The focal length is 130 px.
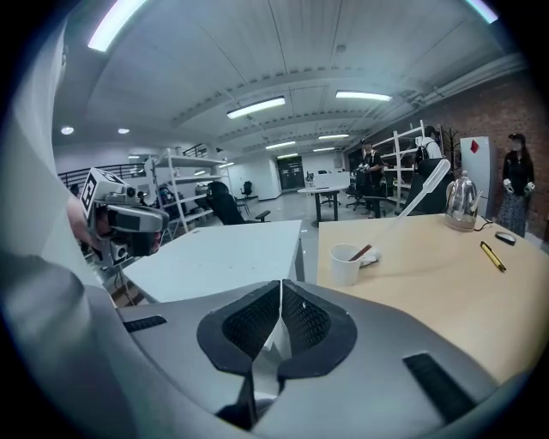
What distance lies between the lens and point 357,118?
10.386 ft

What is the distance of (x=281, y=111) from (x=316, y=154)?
235.2 cm

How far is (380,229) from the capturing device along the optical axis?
44.0 centimetres

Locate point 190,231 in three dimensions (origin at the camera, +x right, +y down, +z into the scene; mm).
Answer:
(-658, 96, 843)

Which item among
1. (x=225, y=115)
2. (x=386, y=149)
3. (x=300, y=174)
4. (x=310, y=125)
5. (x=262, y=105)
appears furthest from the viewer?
(x=300, y=174)

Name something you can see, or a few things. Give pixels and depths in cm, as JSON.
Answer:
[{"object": "cup", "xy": [345, 262], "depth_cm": 22.4}]

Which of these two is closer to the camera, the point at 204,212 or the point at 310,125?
the point at 204,212

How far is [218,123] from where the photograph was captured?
115.37 inches

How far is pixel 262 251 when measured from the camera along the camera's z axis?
447mm

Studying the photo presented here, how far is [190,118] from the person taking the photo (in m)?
2.032

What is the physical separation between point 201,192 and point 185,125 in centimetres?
185.1

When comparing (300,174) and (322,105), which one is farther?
(300,174)

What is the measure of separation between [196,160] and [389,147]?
5.356 meters

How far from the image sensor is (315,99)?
2470mm

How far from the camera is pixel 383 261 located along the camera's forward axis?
0.278 metres

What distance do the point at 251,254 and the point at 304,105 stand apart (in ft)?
12.821

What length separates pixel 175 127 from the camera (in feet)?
6.964

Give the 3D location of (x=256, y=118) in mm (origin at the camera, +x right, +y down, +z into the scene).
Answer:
(-673, -2890, 3163)
